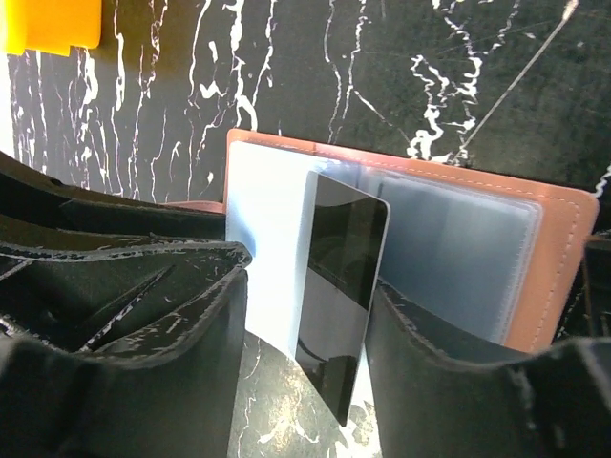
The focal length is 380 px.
fingertip-to-card holder at (567, 210) lateral offset: Right 0.07 metres.
depth at the card holder at (567, 210): 0.10 metres.
